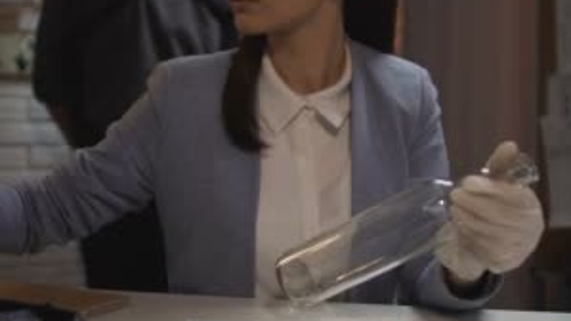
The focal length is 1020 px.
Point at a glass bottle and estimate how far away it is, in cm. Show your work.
Pixel: (379, 237)
Edge pixels: (283, 287), (531, 161)
Span in the image = √((531 − 283)² + (287 − 161)²) = 278 px
Physical span ≈ 28.6 cm
Distance from the camera = focal length × physical span / span in the image = 1020 × 28.6 / 278 = 104.9 cm
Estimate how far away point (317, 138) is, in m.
1.196
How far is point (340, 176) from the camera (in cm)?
117.8
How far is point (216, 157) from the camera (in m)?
1.154
